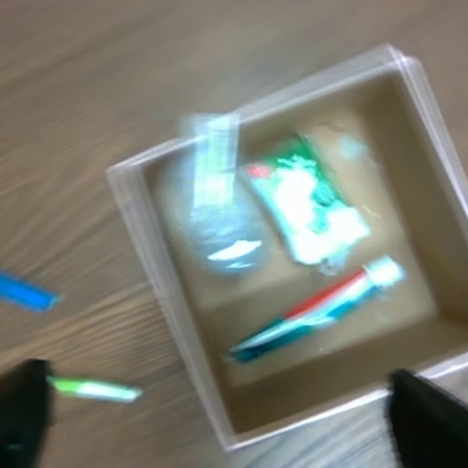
For the fingers to line up with the toothpaste tube at [333, 304], the hand should shift 9.3 centimeters to the right.
The z-distance from the camera to the toothpaste tube at [333, 304] is 33.9 centimeters.
